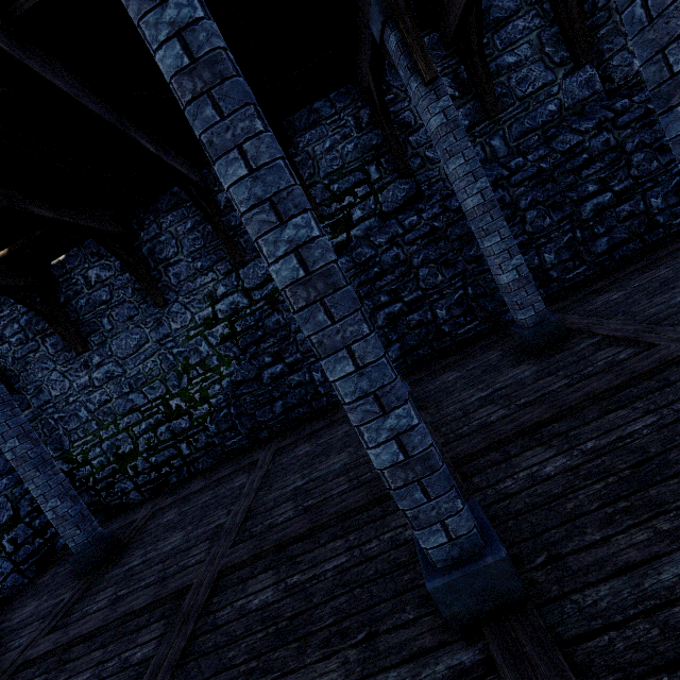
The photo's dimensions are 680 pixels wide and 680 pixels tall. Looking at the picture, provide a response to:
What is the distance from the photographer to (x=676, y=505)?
2.18 m

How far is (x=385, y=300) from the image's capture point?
23.8ft

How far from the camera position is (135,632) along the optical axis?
3.76m

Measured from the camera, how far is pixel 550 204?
269 inches

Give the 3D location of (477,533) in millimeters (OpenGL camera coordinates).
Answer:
(858, -1209, -2119)

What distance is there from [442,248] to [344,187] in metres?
2.48

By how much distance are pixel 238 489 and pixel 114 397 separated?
445 cm

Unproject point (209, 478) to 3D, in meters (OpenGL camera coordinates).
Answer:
(-2.83, -3.02, -7.40)

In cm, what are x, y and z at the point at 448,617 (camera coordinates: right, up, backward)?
(67, -172, -211)

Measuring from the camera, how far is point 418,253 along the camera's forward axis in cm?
705

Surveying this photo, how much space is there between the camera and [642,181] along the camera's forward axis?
6.66 metres

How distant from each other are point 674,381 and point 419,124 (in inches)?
251

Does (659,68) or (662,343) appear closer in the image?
(659,68)

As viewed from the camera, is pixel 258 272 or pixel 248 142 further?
pixel 258 272

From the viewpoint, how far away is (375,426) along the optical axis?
2006 mm

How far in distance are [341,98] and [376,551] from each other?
807 centimetres

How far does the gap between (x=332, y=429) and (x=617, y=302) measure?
524 centimetres

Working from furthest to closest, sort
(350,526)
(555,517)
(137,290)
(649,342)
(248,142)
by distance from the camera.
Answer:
(137,290) > (649,342) > (350,526) > (555,517) > (248,142)

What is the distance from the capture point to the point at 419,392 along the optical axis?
19.9 feet

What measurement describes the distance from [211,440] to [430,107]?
8072mm

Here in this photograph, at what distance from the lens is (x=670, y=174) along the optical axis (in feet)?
21.6

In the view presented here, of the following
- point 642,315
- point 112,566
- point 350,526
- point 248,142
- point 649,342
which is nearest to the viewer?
point 248,142

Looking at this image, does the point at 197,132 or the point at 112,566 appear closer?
the point at 197,132
